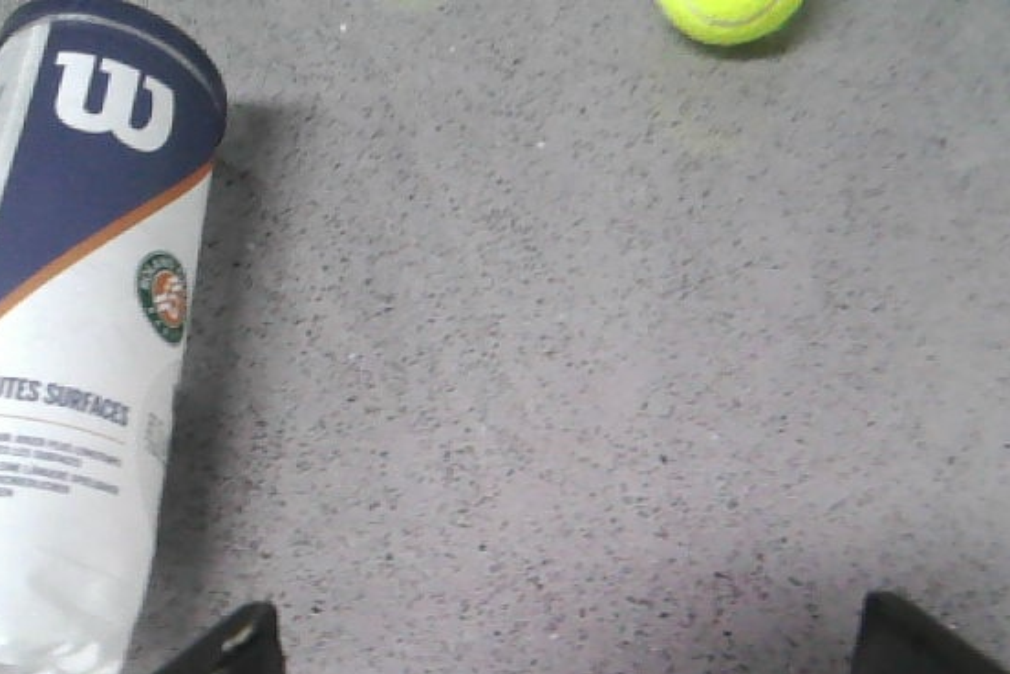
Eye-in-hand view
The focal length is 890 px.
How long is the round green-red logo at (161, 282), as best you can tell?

~31 mm.

